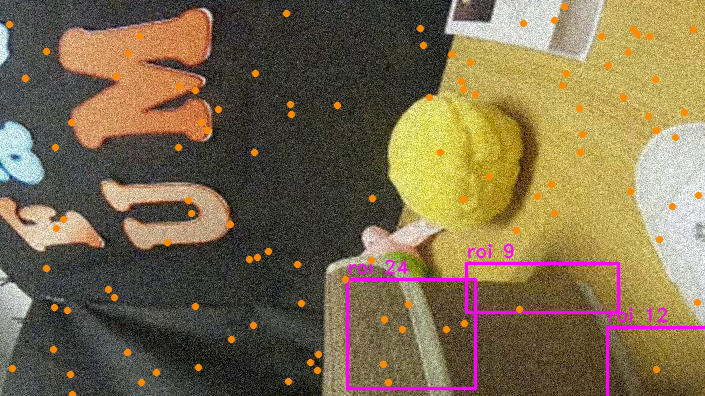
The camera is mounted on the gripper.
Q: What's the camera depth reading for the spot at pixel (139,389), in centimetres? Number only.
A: 89.9
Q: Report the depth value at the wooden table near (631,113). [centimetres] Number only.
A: 20.8
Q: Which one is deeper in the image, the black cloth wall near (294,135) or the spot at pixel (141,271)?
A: spot at pixel (141,271)
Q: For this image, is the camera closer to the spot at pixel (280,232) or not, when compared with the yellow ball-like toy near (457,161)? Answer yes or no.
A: No
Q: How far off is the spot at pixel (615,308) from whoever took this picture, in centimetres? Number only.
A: 19.9
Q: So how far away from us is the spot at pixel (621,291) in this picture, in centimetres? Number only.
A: 19.7
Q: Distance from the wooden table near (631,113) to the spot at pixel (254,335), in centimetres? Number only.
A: 114.8
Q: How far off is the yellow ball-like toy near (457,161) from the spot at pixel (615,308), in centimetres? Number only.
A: 18.7
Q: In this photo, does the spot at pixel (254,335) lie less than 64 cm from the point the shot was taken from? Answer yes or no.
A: No
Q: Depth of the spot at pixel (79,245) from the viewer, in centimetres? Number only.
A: 92.4
